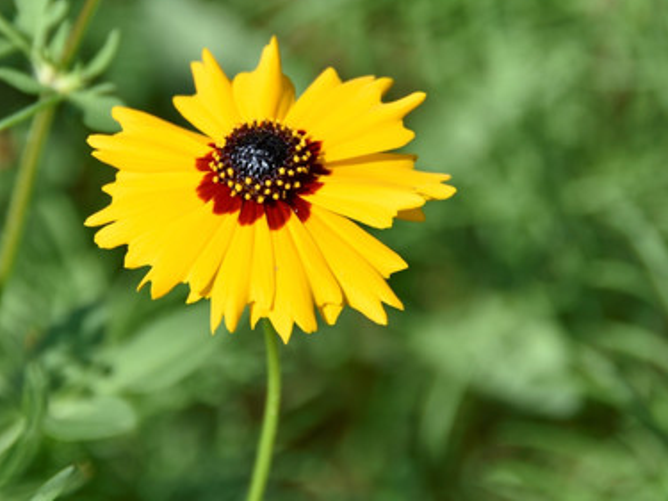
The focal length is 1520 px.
Planning a pinch grasp on the yellow petal near x=353, y=116: how wide is it?

0.9 centimeters.

Let me know whether the yellow flower exceeds 3 centimeters in width.

Yes.

The red ring on flower center: how wide?

1.4 centimeters.

